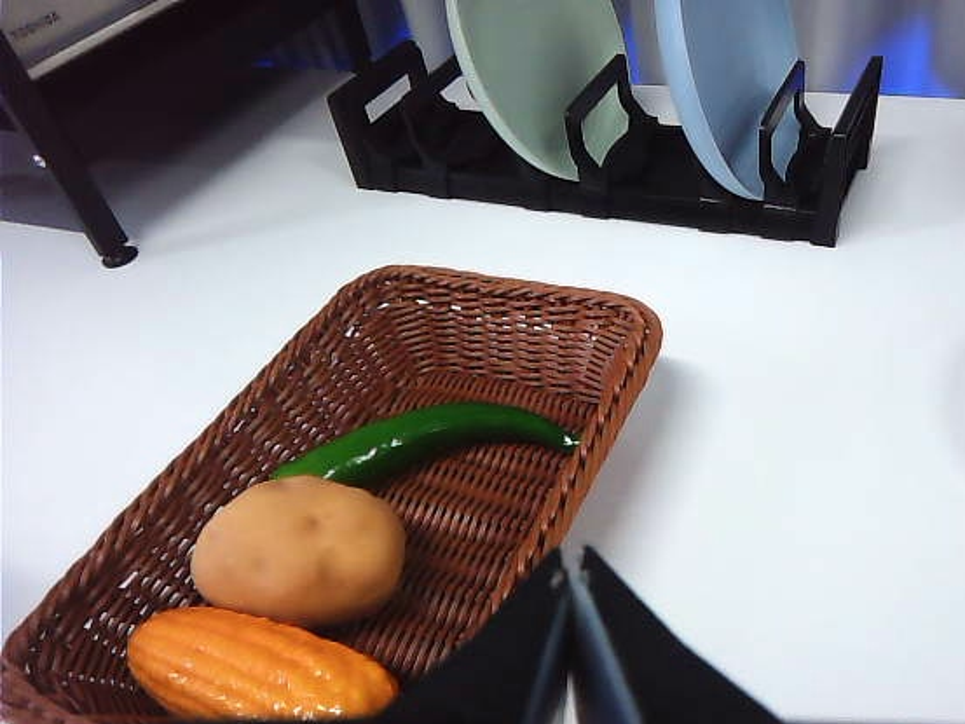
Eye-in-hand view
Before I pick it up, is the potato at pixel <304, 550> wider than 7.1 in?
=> No
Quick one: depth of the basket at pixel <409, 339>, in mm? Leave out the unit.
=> 482
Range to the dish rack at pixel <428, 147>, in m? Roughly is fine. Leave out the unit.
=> 0.66
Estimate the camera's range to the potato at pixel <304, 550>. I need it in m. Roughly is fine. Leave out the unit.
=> 0.32
